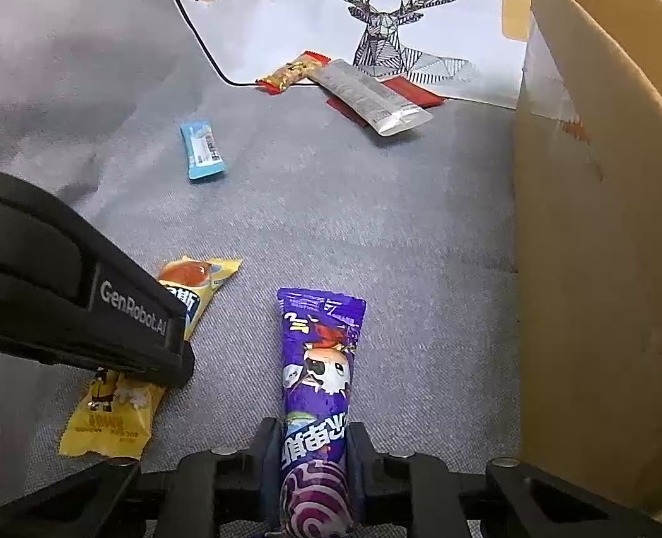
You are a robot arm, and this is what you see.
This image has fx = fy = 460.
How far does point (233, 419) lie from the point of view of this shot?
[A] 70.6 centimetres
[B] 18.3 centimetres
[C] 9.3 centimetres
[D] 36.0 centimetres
[B] 18.3 centimetres
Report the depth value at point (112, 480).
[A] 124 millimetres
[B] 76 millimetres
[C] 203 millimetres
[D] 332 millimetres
[B] 76 millimetres
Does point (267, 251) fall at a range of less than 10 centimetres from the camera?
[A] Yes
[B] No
[B] No
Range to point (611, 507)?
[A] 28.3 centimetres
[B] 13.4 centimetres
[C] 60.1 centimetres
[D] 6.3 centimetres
[D] 6.3 centimetres
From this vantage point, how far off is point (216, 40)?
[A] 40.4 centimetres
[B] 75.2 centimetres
[A] 40.4 centimetres
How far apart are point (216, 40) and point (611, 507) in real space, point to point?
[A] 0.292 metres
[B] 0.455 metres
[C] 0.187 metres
[B] 0.455 metres
